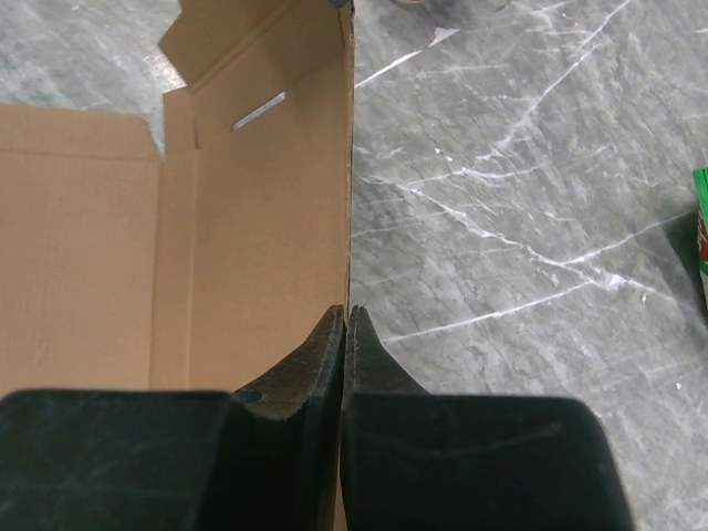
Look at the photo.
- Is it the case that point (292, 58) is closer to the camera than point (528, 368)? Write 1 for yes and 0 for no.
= 1
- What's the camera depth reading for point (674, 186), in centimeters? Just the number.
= 36.4
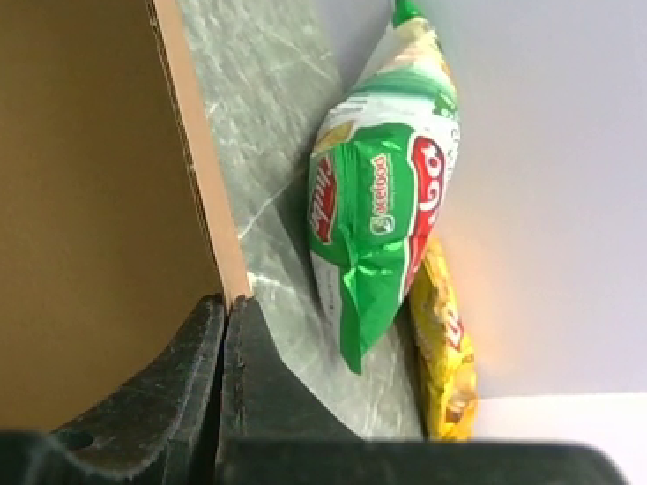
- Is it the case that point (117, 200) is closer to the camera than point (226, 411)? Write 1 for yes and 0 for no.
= 0
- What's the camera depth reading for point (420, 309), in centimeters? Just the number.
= 64.2
